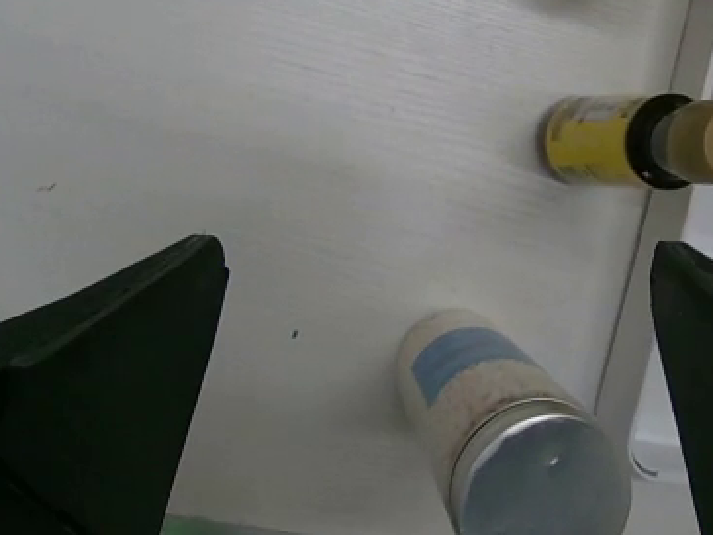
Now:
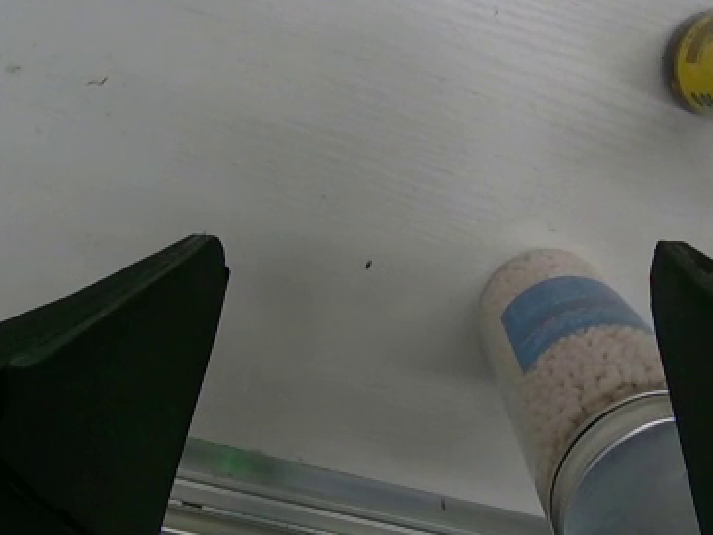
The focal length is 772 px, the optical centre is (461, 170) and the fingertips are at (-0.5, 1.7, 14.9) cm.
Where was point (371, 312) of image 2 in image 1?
[300, 378]
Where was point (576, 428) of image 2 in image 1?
[466, 437]
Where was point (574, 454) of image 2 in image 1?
[464, 457]
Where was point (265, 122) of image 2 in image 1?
[199, 214]
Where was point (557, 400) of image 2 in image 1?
[453, 421]
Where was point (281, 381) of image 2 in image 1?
[221, 449]
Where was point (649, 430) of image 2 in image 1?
[523, 428]
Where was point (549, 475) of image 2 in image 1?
[447, 479]
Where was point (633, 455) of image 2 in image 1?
[510, 450]
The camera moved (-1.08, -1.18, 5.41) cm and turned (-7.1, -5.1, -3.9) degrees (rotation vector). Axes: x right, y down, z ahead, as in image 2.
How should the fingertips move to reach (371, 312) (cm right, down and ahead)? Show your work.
In image 1: (300, 378)
Lens distortion: small
With the camera's turn undone = (300, 378) rotated by (7.1, 5.1, 3.9) degrees = (364, 267)
Shift in y = 267 - 312 = -45 px
Pixels from centre = 267 - 170 = 97 px
Depth = (focal length * move down - pixels from centre * move ahead) / shift = (772 * (-1.18) - 97 * 5.41) / (-45) = (-910.96 - 524.77) / (-45) = -1435.73 / (-45) = 31.9 cm
Right of the camera = (x - centre x) * depth / focal length = (371 - 461) * 31.9 / 772 = -3.7 cm
Down from the camera = (y - centre y) * depth / focal length = (312 - 170) * 31.9 / 772 = 5.9 cm
From the fingertips = (right, down, depth) - fingertips = (-3.7, 5.9, 31.9) - (-0.5, 1.7, 14.9) = (-3.2, 4.2, 17.0) cm
Between the fingers? no
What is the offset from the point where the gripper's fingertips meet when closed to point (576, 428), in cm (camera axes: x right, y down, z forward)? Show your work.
In image 1: (466, 437)
Lens distortion: small
With the camera's turn undone = (466, 437) rotated by (7.1, 5.1, 3.9) degrees = (519, 337)
Shift in y = 337 - 428 = -91 px
Pixels from centre = 337 - 170 = 167 px
Depth = (focal length * move down - pixels from centre * move ahead) / shift = (772 * (-1.18) - 167 * 5.41) / (-91) = (-910.96 - 903.47) / (-91) = -1814.43 / (-91) = 19.9 cm
Right of the camera = (x - centre x) * depth / focal length = (576 - 461) * 19.9 / 772 = 3.0 cm
Down from the camera = (y - centre y) * depth / focal length = (428 - 170) * 19.9 / 772 = 6.7 cm
From the fingertips = (right, down, depth) - fingertips = (3.0, 6.7, 19.9) - (-0.5, 1.7, 14.9) = (3.5, 5.0, 5.0) cm
Between the fingers? no
